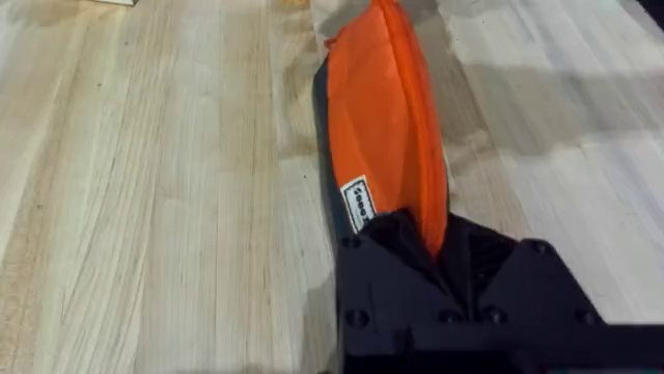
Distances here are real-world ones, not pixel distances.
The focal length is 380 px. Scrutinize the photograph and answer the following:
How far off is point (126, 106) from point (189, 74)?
0.06 metres

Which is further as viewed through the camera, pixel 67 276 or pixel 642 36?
pixel 642 36

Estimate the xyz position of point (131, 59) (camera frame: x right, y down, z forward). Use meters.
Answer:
(-0.179, -0.119, 0.343)

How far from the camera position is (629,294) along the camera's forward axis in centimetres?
26.0

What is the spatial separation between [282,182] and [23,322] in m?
0.18

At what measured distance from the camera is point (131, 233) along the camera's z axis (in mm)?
261

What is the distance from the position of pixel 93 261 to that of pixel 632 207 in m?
0.40

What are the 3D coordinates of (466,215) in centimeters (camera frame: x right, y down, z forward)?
(10.3, 1.9, 28.4)

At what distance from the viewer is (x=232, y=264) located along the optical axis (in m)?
0.26

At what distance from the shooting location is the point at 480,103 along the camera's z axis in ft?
1.12

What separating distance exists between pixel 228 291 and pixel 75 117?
0.20 m

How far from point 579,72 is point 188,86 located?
372 mm

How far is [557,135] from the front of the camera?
0.33m

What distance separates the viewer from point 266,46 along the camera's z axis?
0.36m

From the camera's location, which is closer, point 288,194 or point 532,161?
point 288,194

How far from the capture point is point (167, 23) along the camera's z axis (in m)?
0.37

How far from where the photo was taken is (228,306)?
0.789 feet

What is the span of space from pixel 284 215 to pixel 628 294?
24.5 cm

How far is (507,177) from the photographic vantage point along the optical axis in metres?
0.30

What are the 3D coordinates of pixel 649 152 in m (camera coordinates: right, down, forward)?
(0.276, -0.033, 0.325)

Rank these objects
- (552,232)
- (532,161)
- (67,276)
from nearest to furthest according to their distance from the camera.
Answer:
(67,276), (552,232), (532,161)

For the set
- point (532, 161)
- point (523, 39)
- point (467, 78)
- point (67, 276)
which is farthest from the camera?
point (523, 39)

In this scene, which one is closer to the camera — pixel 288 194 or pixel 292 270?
pixel 292 270
